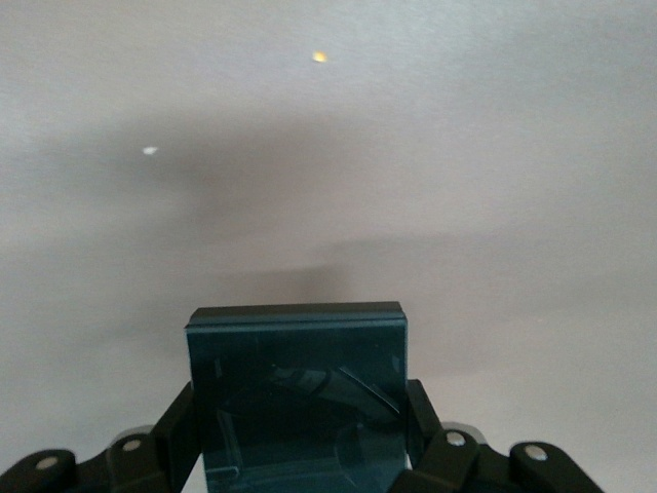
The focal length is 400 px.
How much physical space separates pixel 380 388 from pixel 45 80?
0.178 m

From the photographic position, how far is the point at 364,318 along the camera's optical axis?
0.421ft

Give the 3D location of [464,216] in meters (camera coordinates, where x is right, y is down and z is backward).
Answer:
(0.065, -0.015, -0.192)

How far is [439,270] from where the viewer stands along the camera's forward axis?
7.90 inches

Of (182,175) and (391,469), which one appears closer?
(391,469)

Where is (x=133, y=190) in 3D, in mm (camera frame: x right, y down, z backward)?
(-89, -26, -178)

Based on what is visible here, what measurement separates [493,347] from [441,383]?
0.116ft

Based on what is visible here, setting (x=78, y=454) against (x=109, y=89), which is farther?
(x=78, y=454)

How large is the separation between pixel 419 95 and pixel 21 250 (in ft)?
0.644

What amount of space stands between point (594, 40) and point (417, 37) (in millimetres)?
77

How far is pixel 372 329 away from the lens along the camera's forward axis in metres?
0.128

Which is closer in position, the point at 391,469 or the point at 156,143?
the point at 391,469

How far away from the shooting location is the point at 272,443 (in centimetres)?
13.5

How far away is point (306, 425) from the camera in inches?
5.29

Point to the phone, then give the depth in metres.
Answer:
(298, 407), 0.133 metres

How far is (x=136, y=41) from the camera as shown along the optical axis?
0.158 m

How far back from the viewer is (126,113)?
0.167 meters

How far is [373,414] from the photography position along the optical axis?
0.438 ft
